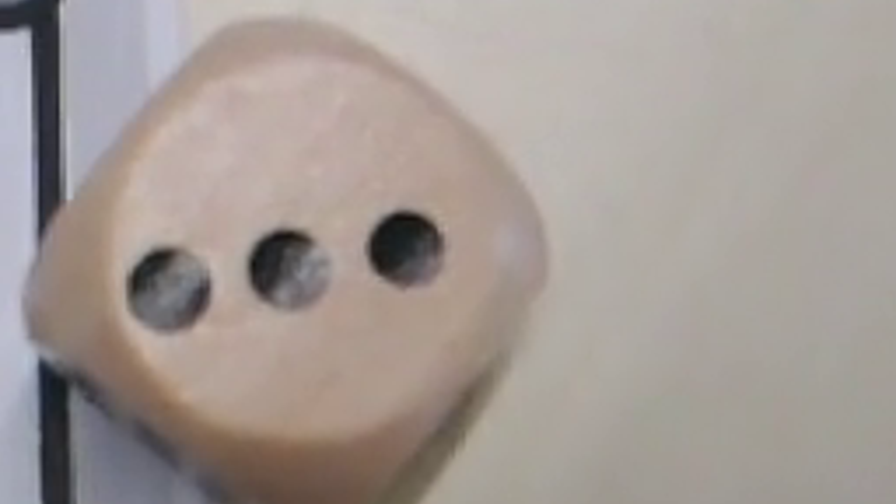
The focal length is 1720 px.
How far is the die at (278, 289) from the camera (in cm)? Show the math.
True size ≈ 2.9 cm
Opposite edges: (159, 439), (436, 92)
Size in the image = sqrt((436 - 159)^2 + (439 - 92)^2) = 444 px
Distance = focal length * true size / size in the image = 1720 * 2.9 / 444 = 11.2 cm
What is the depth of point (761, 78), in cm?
14.2
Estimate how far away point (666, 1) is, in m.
0.14
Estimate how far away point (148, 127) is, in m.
0.11
